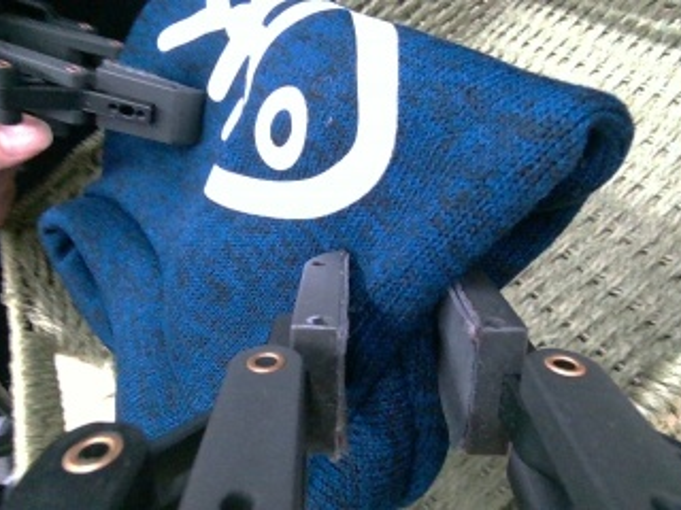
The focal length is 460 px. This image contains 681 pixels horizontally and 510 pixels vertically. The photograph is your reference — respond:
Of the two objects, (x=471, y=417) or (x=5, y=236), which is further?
(x=5, y=236)

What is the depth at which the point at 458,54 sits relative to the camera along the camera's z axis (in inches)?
3.89

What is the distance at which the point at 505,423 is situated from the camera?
0.242ft

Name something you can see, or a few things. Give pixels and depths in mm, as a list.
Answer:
- sweater (403, 181): 97 mm

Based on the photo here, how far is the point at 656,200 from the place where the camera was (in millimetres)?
219

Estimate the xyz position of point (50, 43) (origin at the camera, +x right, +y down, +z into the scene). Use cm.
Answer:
(-12.6, -9.2, 19.8)

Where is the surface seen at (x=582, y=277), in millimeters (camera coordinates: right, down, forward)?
(114, 11, 217)

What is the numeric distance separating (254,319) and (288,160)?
45 millimetres

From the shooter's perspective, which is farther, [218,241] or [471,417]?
[218,241]

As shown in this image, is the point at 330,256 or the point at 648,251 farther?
the point at 648,251

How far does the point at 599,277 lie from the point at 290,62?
0.169 m

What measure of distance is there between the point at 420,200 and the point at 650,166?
0.643 ft

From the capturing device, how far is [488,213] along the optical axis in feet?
0.273

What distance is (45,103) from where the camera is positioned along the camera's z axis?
0.165m

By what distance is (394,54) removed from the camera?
110mm

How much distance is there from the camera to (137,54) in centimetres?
19.8

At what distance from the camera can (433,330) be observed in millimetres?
94

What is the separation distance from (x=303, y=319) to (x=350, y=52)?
3.11 inches
